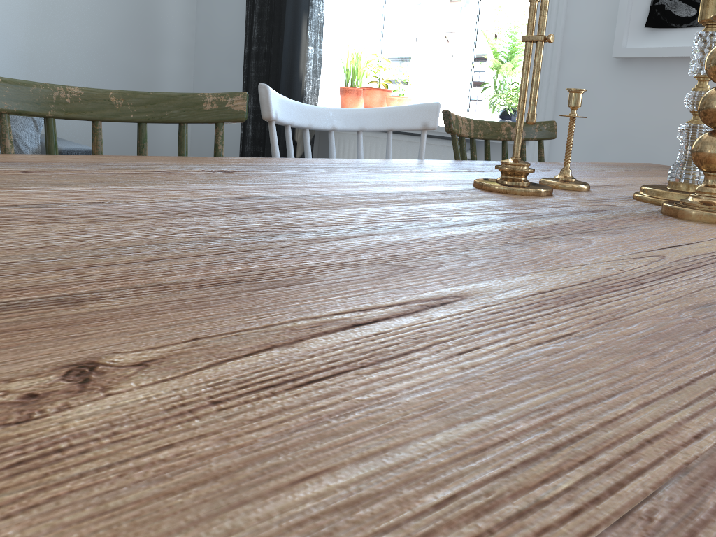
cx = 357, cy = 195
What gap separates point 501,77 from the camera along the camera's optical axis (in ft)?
9.88

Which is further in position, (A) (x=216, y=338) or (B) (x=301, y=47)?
(B) (x=301, y=47)

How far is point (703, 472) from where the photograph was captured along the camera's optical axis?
0.18m

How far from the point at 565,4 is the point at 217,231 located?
7.44ft

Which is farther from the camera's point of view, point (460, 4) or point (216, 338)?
point (460, 4)

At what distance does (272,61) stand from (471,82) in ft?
3.96

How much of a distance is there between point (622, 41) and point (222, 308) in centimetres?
225

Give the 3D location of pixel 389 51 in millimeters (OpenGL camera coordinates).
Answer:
(200, 902, -3864)

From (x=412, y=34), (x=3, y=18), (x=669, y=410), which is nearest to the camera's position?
(x=669, y=410)

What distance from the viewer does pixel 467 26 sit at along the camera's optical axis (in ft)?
11.0

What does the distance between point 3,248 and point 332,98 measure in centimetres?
354

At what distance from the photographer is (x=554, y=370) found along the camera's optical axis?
245 mm

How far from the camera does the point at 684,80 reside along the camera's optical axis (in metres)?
2.08

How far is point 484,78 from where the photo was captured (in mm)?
3312

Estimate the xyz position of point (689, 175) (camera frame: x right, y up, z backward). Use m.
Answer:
(0.47, 0.03, -0.88)

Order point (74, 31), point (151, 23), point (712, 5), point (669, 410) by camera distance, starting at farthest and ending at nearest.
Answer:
point (151, 23)
point (74, 31)
point (712, 5)
point (669, 410)

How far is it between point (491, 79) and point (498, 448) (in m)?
3.24

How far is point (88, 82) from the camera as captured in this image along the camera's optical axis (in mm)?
4362

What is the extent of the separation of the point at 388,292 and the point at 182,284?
0.36 ft

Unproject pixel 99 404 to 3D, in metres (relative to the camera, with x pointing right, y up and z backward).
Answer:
(-0.08, -0.06, -0.19)

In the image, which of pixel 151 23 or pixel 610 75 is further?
pixel 151 23

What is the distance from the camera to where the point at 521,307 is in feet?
1.08

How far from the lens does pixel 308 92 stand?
346 centimetres
